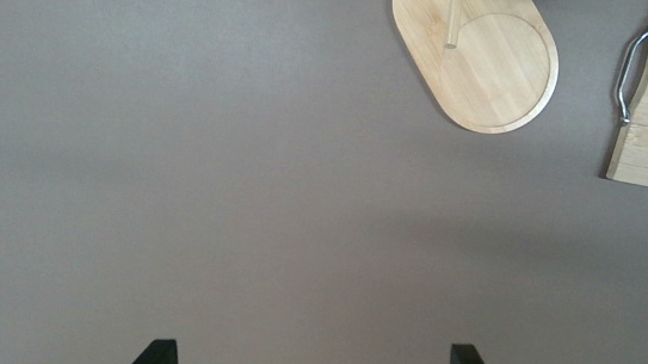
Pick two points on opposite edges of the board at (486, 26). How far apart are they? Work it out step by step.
True size ≈ 13.7 cm
Edge pixels: (417, 66), (531, 1)
Apparent size = √((531 - 417)² + (66 - 1)²) = 131 px
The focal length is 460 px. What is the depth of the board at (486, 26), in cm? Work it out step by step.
Depth = focal length · true size / apparent size = 460 · 13.7 / 131 = 48.1 cm
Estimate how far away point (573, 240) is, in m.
0.55
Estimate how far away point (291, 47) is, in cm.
51.5
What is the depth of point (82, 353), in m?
0.61
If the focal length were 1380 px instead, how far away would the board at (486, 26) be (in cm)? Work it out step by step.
Depth = focal length · true size / apparent size = 1380 · 13.7 / 131 = 144.3 cm
